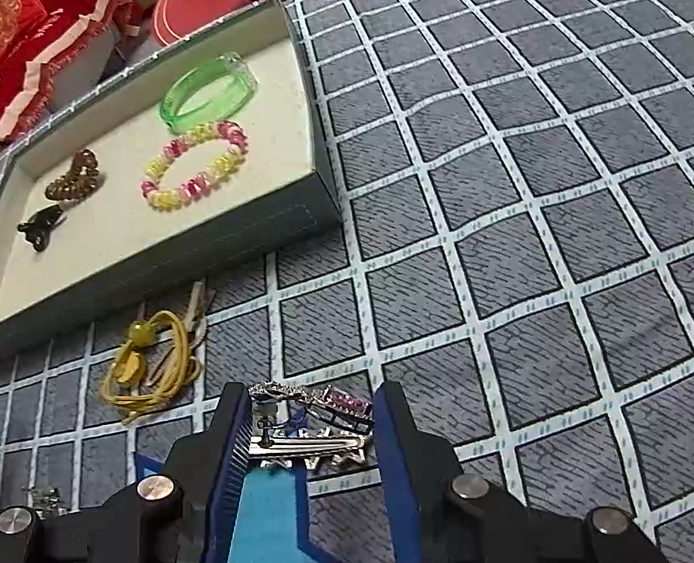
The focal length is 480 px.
please estimate depth for the point at <60, 398>
0.224 m
ok so the point at <173, 541> and the point at <680, 236>, which one is further away from the camera in this shot
The point at <680, 236>
depth of the point at <218, 3>
0.762 m
What's the camera depth reading for the silver hair clip at <307, 441>?
0.166 m
how far away is the tabletop at <595, 215> from the camera in this shot
0.174 m
Which object, the point at <122, 240> or the point at <529, 391>, has more distance to the camera?
The point at <122, 240>
Please compute the straight-line distance between the silver hair clip at <307, 441> and the tabletop at <595, 215>.
0.142 m
